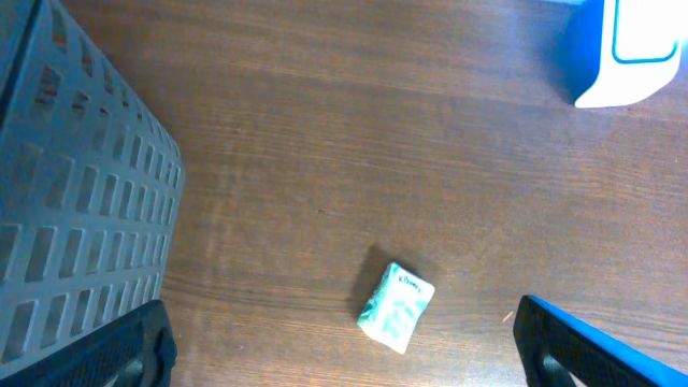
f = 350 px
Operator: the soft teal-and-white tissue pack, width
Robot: About 5.0 cm.
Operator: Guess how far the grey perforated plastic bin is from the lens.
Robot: About 21.3 cm.
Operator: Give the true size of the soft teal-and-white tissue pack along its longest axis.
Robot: About 7.8 cm.
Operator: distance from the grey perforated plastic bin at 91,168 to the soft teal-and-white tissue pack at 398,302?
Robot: About 28.4 cm.
